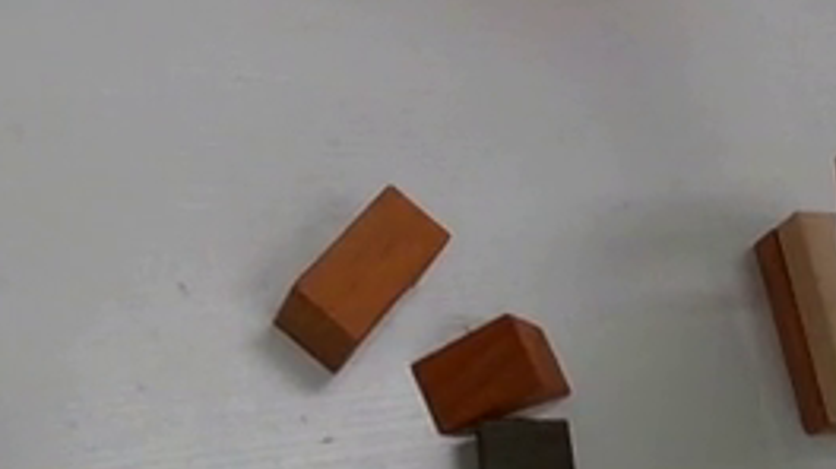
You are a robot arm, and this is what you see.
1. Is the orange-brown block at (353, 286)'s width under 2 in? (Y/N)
Y
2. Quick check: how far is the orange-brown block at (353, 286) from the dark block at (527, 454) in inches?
3
